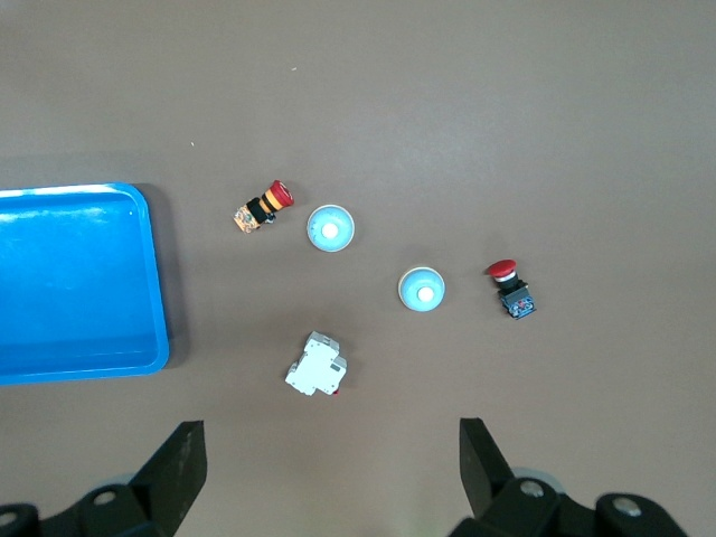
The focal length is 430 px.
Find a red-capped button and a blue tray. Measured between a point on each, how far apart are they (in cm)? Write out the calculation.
Red-capped button: at (503, 267), depth: about 58.6 cm
Blue tray: at (81, 297), depth: about 60.8 cm
Difference across the image: about 59.2 cm
Depth difference = 60.8 - 58.6 = 2.2 cm
Distance = sqrt(difference across the image^2 + depth difference^2) = sqrt(59.2^2 + 2.2^2) = 59.2 cm
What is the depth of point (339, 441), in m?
0.656
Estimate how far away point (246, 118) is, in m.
0.572
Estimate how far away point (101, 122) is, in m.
0.570
